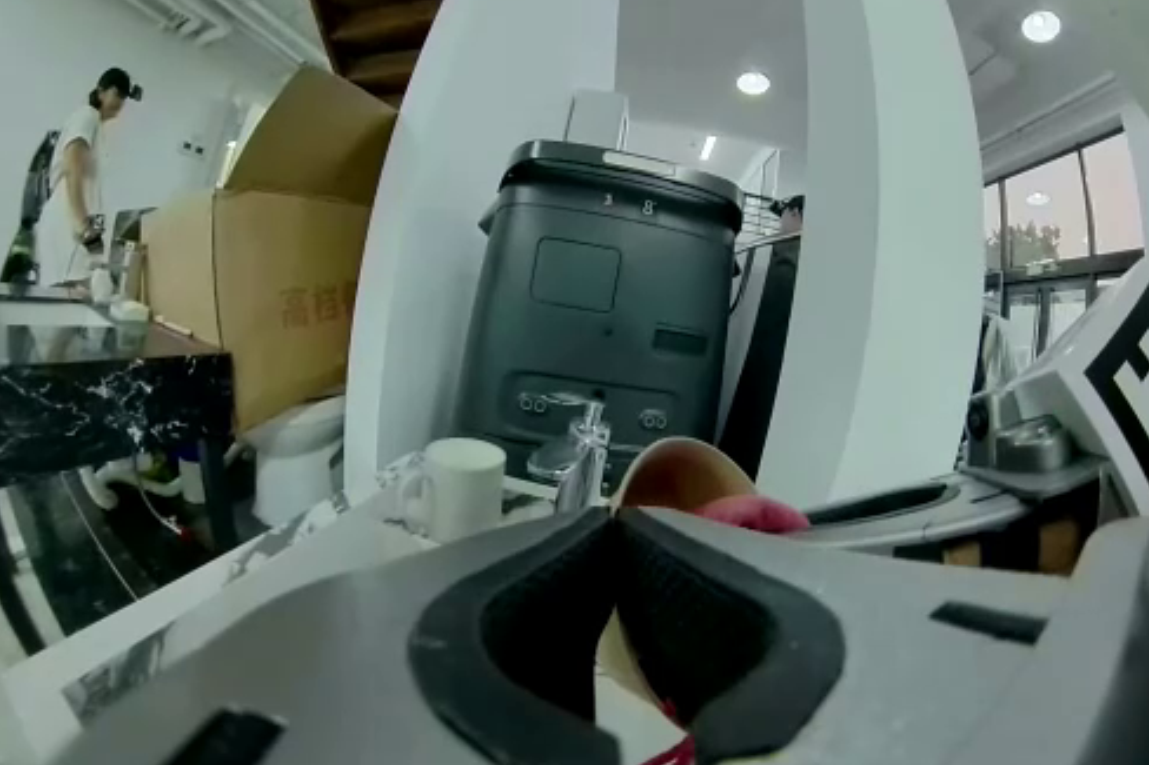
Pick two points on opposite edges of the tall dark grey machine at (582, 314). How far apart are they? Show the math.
Real span: about 50.8 cm
Endpoints: (475, 300), (723, 333)
Span in pixels = sqrt((723 - 475)^2 + (333 - 300)^2) = 250 px
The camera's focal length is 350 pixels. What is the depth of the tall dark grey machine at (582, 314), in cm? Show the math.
Depth = focal length * real span / span in pixels = 350 * 50.8 / 250 = 71.1 cm
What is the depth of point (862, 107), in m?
0.411
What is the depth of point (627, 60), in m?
3.212
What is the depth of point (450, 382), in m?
0.935
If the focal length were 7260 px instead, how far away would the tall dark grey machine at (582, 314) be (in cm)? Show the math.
Depth = focal length * real span / span in pixels = 7260 * 50.8 / 250 = 1475.2 cm
